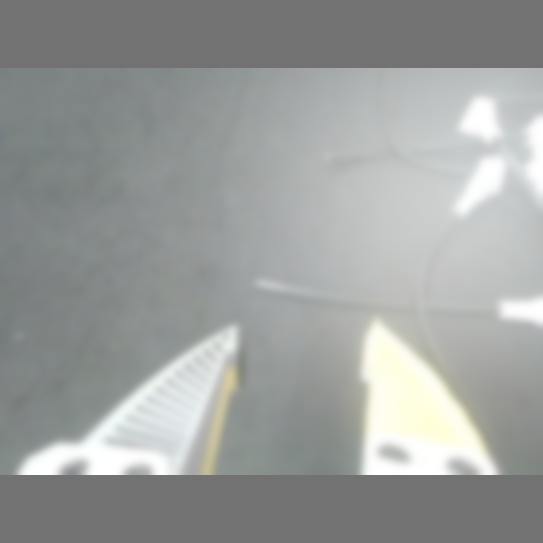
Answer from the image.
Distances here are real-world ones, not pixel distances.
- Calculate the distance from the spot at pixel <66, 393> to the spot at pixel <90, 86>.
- Roughly 21.0 centimeters.
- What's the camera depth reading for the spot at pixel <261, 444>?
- Depth: 17.8 centimeters.
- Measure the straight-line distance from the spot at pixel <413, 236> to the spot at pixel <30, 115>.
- 26.2 centimeters or so.
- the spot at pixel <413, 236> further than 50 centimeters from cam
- nope
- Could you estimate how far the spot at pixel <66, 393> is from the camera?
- 18.7 centimeters from the camera.
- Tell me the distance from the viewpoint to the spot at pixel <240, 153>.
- Roughly 25.0 centimeters from the viewpoint.
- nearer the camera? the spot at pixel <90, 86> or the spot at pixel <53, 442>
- The nearer one is the spot at pixel <53, 442>.
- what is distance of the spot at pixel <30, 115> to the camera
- That's 26.2 centimeters.
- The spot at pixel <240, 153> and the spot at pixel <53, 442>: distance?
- My estimate is 18.9 centimeters.
